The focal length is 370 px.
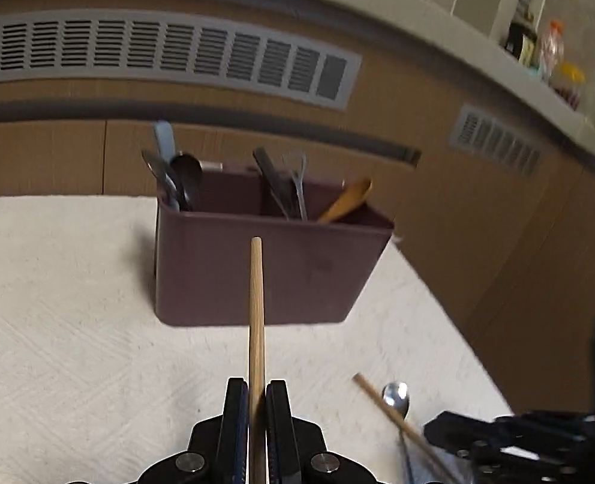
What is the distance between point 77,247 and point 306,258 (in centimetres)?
22.4

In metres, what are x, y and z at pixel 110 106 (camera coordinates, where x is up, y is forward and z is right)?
(0.163, 0.366, -0.207)

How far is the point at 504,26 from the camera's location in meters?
0.827

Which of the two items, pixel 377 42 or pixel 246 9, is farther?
pixel 377 42

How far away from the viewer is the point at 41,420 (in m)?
0.170

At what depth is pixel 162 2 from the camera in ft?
1.036

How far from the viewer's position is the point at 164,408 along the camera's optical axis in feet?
0.702

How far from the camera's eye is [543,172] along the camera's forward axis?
668 millimetres

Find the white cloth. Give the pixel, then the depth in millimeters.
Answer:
[13, 366], 191 millimeters

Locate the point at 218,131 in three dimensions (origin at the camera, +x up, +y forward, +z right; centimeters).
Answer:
(13.6, 42.9, -9.3)

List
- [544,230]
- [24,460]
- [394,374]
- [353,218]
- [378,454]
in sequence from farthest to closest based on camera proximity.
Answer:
[544,230] → [353,218] → [394,374] → [378,454] → [24,460]

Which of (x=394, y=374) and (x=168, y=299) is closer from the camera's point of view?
(x=168, y=299)

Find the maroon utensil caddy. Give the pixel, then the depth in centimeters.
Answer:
[213,271], 25.6 centimeters

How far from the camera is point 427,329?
37.6 centimetres

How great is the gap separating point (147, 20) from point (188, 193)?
0.220 m

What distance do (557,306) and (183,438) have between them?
81.2cm

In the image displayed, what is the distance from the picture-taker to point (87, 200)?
0.388m

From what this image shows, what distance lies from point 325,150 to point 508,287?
0.613m

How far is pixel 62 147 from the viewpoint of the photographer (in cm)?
36.4

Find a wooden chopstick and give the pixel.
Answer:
[256,317]
